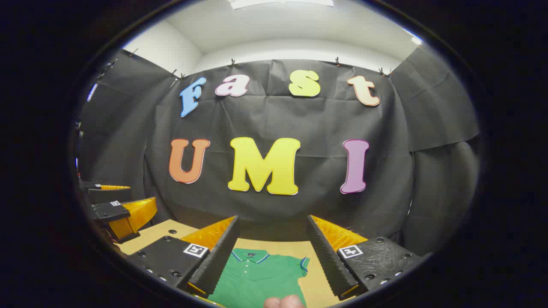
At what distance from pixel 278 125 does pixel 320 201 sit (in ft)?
1.596

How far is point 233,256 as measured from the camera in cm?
44.6

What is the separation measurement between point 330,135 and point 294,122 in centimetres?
20.9

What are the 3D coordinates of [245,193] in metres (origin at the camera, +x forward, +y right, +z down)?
(0.639, -0.140, 0.198)

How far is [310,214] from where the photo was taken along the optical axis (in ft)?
1.982

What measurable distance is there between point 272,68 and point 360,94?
654mm

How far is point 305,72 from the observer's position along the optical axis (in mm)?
783

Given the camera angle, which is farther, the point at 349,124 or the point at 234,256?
the point at 349,124

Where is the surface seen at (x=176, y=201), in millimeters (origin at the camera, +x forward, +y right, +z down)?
(631, -597, 301)

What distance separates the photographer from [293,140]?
26.30 inches

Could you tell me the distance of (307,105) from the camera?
2.370 feet

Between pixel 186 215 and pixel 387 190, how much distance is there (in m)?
1.191

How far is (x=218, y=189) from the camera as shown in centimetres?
64.6

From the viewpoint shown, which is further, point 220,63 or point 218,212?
point 220,63

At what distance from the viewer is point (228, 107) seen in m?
0.752

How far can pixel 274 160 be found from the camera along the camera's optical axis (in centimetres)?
65.5

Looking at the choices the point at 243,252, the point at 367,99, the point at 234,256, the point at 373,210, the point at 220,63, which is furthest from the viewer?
the point at 220,63

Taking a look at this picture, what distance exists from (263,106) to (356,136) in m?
0.557

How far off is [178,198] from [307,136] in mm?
844

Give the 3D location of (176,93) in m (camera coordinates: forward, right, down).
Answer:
(0.851, -0.882, -0.657)

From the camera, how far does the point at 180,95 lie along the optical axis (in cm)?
83.7

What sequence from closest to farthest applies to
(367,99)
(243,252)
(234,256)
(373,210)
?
1. (234,256)
2. (243,252)
3. (373,210)
4. (367,99)

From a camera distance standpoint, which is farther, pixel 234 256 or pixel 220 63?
pixel 220 63
